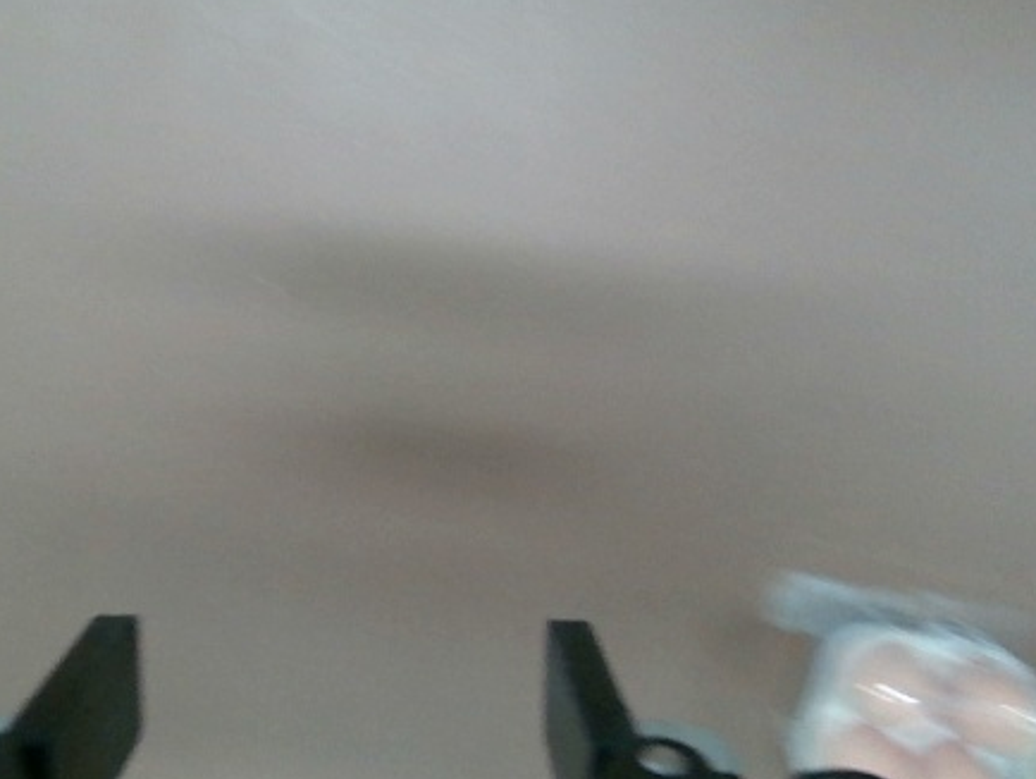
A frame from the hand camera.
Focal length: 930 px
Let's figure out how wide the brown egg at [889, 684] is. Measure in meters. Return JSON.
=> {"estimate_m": 0.039}
